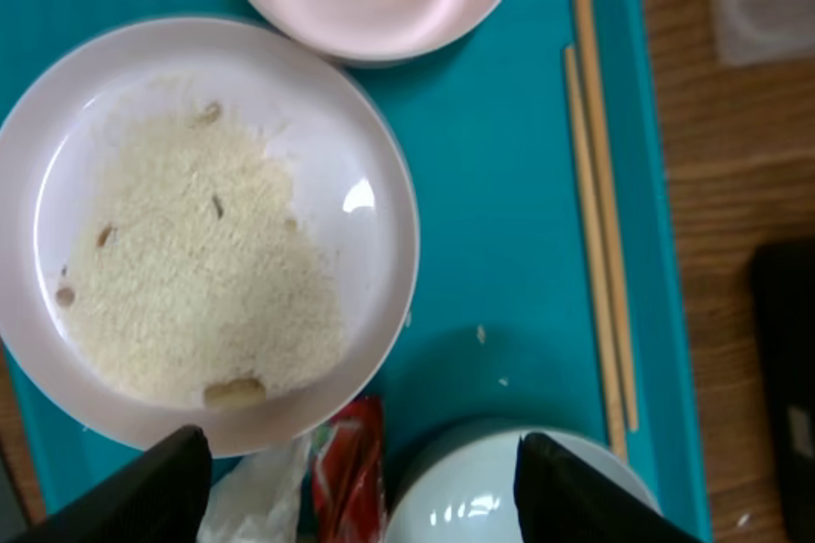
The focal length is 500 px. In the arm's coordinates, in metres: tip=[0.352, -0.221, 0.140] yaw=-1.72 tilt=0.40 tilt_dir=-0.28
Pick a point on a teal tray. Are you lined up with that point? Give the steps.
Teal tray: pixel (471, 101)
Spot straight below the gripper: (347, 332)
Gap right in the image ≈ 0.057 m
Gap up in the image ≈ 0.107 m
Image right, in the arm's axes = (cos(yaw), sin(yaw)) = (cos(-1.72), sin(-1.72)) = (-0.149, -0.989)
Image up, in the arm's axes = (-sin(yaw), cos(yaw)) = (0.989, -0.149)
Move = gap right × image right + gap up × image up = 0.057 × (-0.149, -0.989) + 0.107 × (0.989, -0.149) = (0.097, -0.072) m
New position = tip + move = (0.352, -0.221) + (0.097, -0.072) = (0.449, -0.293) m
Distance to move = √(0.097² + (-0.072)²) = 0.121 m
Lined up (within 0.02 m)? 0.121 ≥ 0.02, so no
